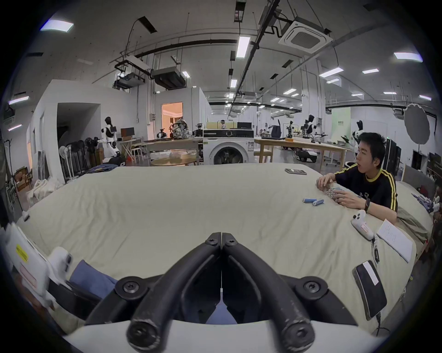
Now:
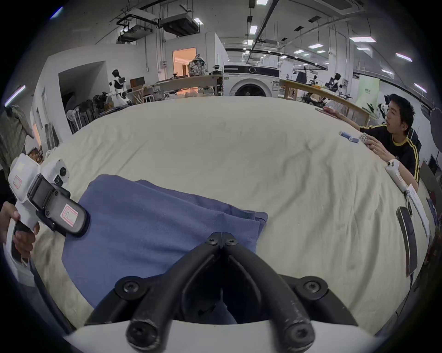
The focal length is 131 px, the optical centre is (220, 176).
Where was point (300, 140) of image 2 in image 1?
[256, 226]
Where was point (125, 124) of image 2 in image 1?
[113, 198]
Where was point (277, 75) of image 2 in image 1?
[251, 135]
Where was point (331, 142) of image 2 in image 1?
[289, 218]
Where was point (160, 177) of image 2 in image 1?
[145, 268]
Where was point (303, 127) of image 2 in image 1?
[264, 206]
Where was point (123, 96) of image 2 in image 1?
[113, 146]
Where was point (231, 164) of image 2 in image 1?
hidden
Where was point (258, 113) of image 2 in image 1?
[226, 195]
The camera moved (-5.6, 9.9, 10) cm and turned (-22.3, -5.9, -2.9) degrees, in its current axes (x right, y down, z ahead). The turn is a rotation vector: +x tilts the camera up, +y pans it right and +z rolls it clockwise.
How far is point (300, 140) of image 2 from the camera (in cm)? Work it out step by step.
Same point in image 1: (256, 226)
Lens distortion: too large to triangulate
Estimated depth ≈ 27.5 cm
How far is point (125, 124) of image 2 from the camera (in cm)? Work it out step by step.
Same point in image 1: (113, 198)
Lens distortion: too large to triangulate
Estimated depth ≈ 42.1 cm
